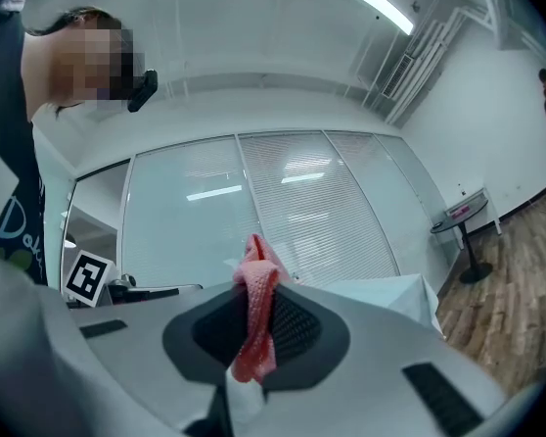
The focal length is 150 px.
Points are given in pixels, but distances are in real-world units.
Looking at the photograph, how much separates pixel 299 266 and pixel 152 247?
3.465ft

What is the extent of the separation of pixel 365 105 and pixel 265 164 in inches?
121.88

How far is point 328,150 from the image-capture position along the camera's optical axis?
156.3cm

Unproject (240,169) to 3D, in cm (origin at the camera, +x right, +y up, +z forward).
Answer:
(-28.7, 43.7, 123.0)

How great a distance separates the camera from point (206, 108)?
4.872 ft

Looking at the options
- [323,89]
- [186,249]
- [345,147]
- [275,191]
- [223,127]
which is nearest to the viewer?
[186,249]

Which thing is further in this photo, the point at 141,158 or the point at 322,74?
the point at 322,74

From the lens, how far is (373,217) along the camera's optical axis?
1.310 m

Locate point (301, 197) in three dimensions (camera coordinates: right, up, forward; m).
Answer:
(0.247, 0.177, 1.236)

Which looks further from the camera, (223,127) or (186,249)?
(223,127)

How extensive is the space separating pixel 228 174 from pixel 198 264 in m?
0.750

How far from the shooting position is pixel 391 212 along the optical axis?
1377 mm

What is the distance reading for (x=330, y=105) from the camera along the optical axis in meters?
2.043

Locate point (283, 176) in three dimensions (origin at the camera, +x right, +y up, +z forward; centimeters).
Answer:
(9.6, 37.3, 128.9)

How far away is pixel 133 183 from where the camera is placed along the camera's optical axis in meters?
0.962

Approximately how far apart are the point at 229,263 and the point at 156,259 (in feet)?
1.710

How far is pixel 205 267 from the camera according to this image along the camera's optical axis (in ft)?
2.920

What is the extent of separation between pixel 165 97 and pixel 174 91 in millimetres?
170

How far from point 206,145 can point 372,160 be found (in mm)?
2009

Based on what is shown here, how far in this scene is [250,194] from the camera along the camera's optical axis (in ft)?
3.786

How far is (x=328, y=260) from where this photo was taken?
1.069 meters

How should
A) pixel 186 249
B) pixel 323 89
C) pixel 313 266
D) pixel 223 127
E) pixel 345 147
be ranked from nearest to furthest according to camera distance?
1. pixel 186 249
2. pixel 313 266
3. pixel 223 127
4. pixel 345 147
5. pixel 323 89

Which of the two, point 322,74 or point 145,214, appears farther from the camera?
point 322,74
